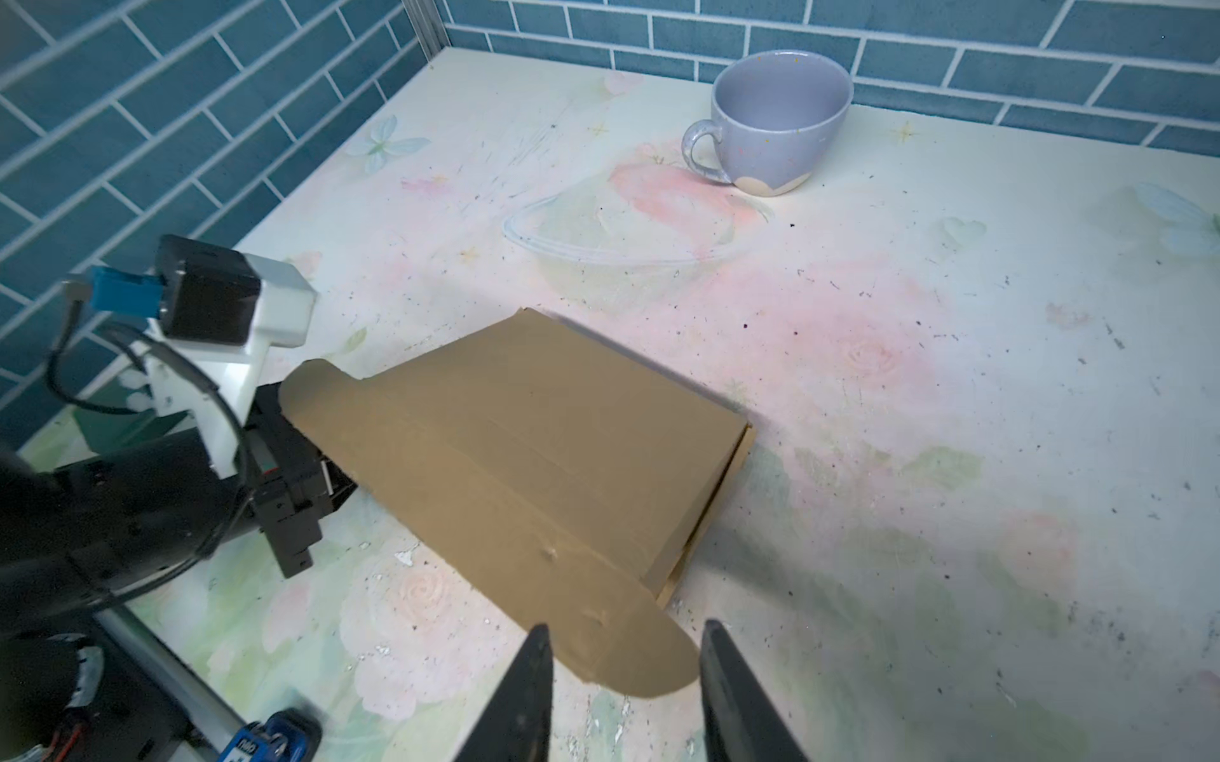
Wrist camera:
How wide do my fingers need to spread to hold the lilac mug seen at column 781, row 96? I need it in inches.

4.7 in

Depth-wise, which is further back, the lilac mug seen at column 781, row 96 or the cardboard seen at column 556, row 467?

the lilac mug

